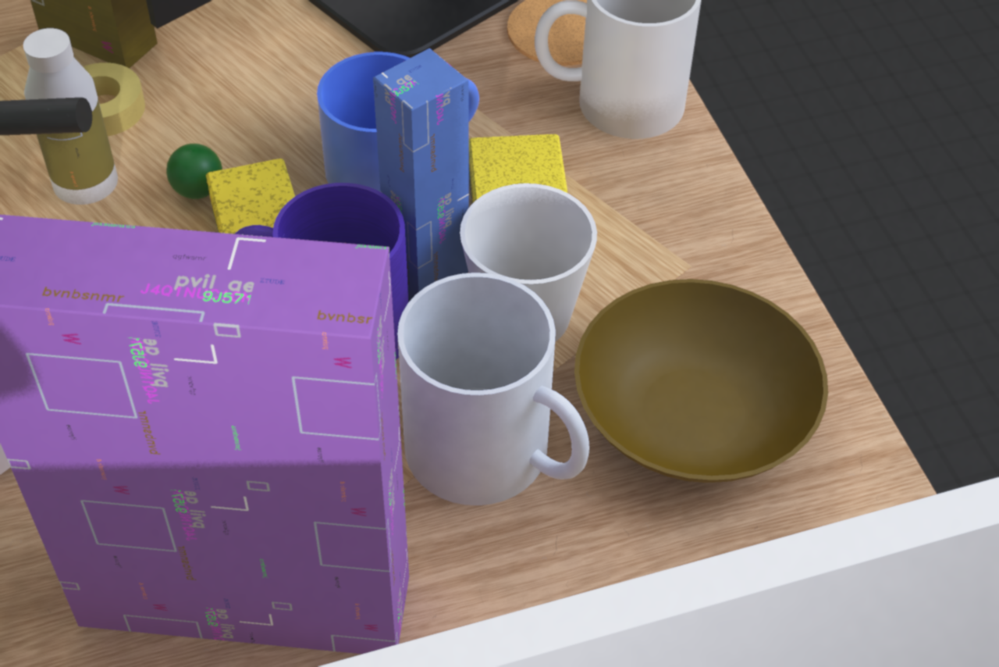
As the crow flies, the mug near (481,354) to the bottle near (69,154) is 0.33 m.
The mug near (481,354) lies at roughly 0.93 m from the camera.
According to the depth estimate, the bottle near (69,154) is 1.03 m from the camera.
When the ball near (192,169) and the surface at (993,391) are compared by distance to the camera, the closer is the ball near (192,169).
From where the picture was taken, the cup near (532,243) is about 1.00 m away.
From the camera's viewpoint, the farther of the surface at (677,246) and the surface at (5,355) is the surface at (677,246).
